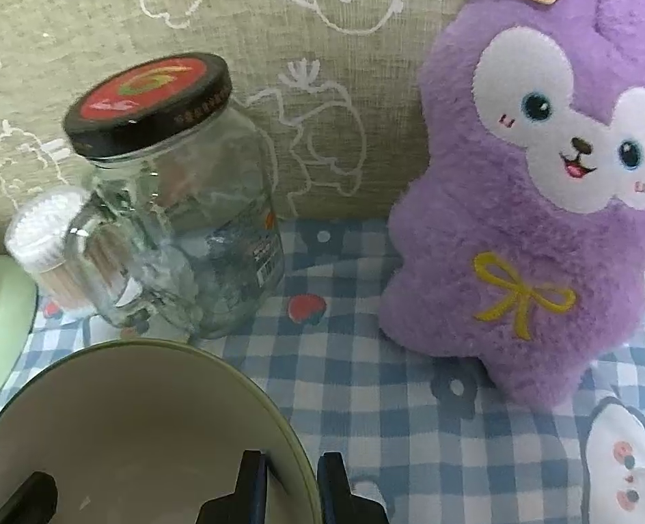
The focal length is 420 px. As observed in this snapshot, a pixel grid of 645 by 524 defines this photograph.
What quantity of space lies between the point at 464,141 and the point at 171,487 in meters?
0.180

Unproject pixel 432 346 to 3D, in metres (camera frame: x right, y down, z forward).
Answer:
(0.054, 0.040, 0.200)

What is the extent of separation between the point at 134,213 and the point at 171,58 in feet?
0.252

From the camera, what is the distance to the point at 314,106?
0.227 m

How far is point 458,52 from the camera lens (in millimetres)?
153

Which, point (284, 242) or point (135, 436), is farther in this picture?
point (284, 242)

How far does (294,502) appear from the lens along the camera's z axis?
0.094m

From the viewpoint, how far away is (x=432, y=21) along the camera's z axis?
7.29 inches

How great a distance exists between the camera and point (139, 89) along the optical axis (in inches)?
5.91

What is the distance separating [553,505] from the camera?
0.157 meters

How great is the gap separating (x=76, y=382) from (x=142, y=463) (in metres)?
0.044

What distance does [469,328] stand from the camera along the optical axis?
0.577ft

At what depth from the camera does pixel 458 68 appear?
0.506 ft

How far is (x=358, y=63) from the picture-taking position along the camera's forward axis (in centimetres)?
20.7

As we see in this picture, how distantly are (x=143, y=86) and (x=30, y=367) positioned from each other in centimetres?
19.3

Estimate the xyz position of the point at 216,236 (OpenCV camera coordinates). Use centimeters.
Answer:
(-4.6, -1.2, 18.3)

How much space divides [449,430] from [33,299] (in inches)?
11.55

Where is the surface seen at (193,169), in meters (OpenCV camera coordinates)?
(-0.049, -0.038, 0.158)

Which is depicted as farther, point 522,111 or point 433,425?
point 433,425

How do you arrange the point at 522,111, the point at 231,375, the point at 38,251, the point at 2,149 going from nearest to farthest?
the point at 231,375, the point at 522,111, the point at 38,251, the point at 2,149

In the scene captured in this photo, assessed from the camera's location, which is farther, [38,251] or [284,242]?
[284,242]

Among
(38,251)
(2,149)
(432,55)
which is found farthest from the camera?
(2,149)

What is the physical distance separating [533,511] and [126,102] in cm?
25.1
